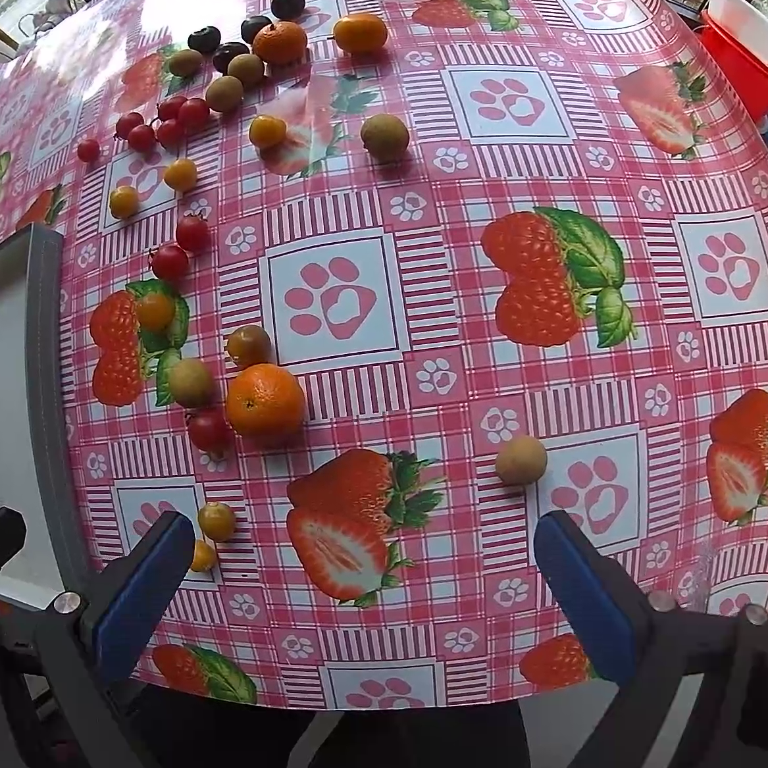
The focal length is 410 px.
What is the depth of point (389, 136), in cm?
18.3
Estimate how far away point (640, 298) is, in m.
0.185
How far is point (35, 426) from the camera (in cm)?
20.0
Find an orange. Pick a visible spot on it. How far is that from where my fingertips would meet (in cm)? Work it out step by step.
Where the fingertips would meet: pixel (366, 511), depth ≈ 12.9 cm
Orange: pixel (264, 397), depth ≈ 18.1 cm
Ahead = object depth - fingertip depth = 18.1 - 12.9 = 5.2 cm
Right of the fingertips ≈ -4.6 cm
Down from the fingertips ≈ -3.7 cm
Distance = sqrt(ahead^2 + right^2 + down^2) = sqrt(5.2^2 + (-4.6)^2 + (-3.7)^2) = 7.9 cm
